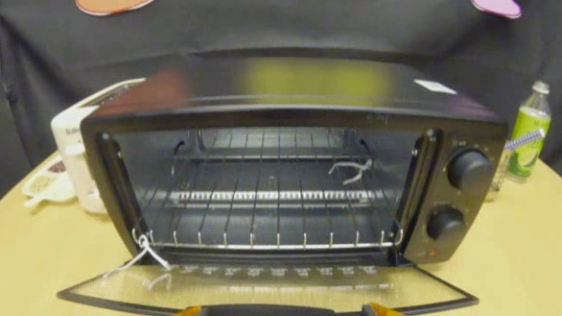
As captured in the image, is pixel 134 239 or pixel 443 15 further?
pixel 443 15

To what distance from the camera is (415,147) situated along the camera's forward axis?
221mm

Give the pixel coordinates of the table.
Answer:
(557, 292)

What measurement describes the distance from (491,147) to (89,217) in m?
0.47

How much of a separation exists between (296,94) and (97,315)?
291 millimetres

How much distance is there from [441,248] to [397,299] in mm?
68

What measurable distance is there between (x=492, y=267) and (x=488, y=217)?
0.10 metres

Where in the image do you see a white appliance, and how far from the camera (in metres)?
(73, 148), 0.309 metres

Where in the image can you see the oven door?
(266, 287)

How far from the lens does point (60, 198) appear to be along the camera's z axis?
39.6cm

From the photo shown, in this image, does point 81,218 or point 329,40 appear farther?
point 329,40

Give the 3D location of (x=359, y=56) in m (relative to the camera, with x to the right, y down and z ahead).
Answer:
(0.167, -0.259, 0.629)

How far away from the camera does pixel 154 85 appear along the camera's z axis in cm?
27.4

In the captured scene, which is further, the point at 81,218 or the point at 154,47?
the point at 154,47

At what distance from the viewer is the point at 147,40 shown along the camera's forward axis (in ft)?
2.03

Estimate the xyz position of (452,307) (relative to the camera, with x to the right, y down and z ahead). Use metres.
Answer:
(0.152, 0.146, 0.209)

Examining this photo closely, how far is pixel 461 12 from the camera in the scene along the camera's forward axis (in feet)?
1.80

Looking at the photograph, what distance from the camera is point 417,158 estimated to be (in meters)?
0.22

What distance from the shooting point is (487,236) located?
29.2cm

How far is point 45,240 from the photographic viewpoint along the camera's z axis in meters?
0.32

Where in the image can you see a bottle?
[527,134]
